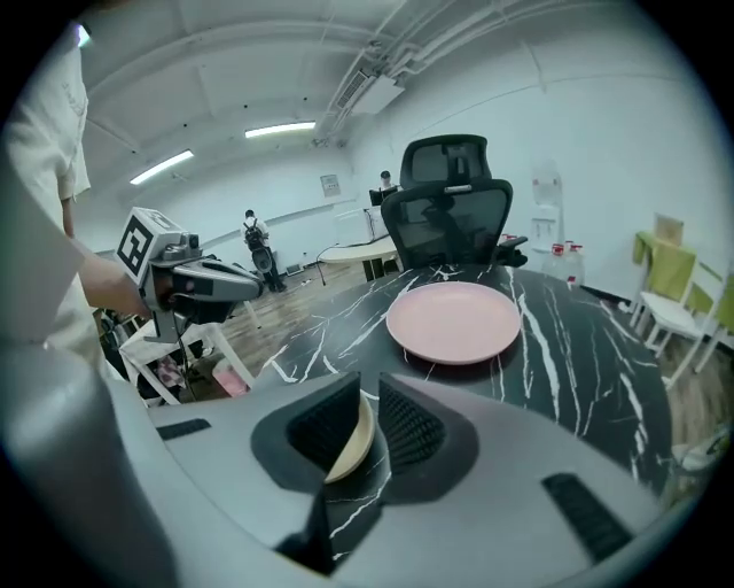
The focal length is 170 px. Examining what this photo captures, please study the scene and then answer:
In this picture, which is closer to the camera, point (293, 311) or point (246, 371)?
point (246, 371)

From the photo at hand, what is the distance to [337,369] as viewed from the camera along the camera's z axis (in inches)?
11.28

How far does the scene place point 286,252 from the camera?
4104 millimetres

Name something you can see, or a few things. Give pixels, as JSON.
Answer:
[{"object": "top bowl", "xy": [346, 450]}]

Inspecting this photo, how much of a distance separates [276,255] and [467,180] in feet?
14.613

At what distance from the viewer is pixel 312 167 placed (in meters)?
3.691

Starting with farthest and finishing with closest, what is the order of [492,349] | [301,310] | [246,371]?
[301,310] → [246,371] → [492,349]

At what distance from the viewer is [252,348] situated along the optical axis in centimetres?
166.7

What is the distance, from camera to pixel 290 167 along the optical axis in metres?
3.474

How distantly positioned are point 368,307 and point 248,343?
199.9 centimetres

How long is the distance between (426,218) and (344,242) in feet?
2.812

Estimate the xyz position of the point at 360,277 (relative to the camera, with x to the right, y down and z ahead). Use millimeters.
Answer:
(-130, -241, 2866)

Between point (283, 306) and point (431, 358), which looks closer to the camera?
point (431, 358)

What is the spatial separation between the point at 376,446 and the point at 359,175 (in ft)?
16.105

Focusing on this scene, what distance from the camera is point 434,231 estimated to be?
2.028 ft

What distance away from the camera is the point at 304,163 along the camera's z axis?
3576 mm

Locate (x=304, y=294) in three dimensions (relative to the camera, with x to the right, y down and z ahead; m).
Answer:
(-1.056, 0.045, 2.758)

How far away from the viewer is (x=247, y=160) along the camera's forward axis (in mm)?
2953
